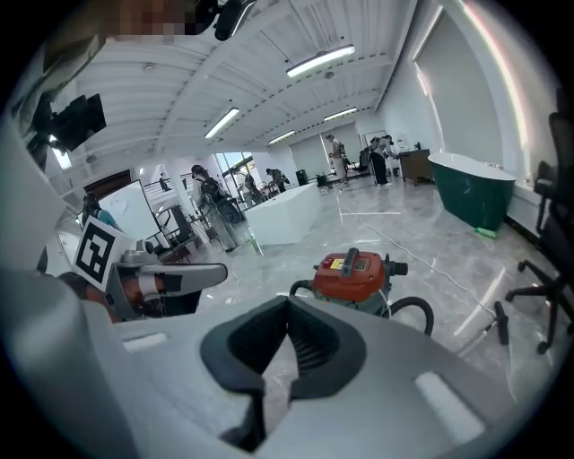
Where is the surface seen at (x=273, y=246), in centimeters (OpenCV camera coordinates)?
(-21.4, 24.1, 190.1)

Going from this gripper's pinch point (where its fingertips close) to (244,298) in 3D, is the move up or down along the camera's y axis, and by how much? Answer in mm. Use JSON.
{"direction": "down", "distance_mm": 562}

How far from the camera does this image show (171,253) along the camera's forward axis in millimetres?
2626

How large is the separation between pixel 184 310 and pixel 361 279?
460 millimetres

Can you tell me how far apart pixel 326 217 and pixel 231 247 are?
174.6 cm

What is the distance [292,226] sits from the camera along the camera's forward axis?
1.654 m

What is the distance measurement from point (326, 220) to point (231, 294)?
5.577 ft

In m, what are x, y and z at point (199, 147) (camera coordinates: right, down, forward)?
(-2.795, -2.586, 3.424)

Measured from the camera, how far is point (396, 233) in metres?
1.161

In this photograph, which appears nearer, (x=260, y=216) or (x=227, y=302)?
(x=227, y=302)

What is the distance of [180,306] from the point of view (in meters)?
0.142

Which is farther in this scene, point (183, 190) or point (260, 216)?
point (183, 190)

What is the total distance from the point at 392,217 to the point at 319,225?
1.015m

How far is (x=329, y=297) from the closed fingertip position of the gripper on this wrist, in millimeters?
449

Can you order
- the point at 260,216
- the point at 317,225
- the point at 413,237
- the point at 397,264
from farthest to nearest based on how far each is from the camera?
the point at 317,225 → the point at 260,216 → the point at 413,237 → the point at 397,264

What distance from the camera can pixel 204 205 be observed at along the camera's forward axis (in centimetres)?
197.9

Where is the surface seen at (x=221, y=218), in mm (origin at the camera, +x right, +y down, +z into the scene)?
(-1099, -182, 2106)

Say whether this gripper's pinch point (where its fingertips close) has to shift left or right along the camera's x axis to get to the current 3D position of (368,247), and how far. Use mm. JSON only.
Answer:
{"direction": "right", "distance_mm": 756}

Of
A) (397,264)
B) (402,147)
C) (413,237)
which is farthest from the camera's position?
(402,147)

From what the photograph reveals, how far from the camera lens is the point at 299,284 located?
0.704 m

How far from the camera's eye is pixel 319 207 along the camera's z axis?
260.3 centimetres

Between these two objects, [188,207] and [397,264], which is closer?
[397,264]

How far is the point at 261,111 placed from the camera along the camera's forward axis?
2.982m

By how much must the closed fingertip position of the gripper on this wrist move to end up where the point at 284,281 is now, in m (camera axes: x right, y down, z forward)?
(-0.023, 0.409, 1.047)

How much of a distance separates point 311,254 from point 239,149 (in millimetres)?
5296

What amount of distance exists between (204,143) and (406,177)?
5.761m

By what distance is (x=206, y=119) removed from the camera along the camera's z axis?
7.811 feet
